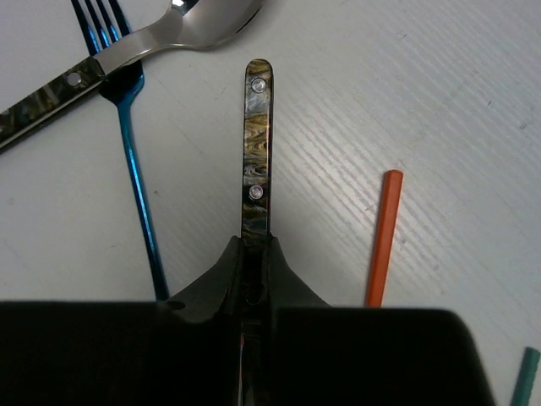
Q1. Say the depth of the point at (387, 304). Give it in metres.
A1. Roughly 0.149 m from the viewpoint.

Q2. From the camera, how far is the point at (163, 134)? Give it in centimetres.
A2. I'd say 15.7 cm.

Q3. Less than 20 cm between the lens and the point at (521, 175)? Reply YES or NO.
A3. YES

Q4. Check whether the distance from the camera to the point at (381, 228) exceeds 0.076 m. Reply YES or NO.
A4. YES

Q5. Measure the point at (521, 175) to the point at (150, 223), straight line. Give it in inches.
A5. 6.7 in

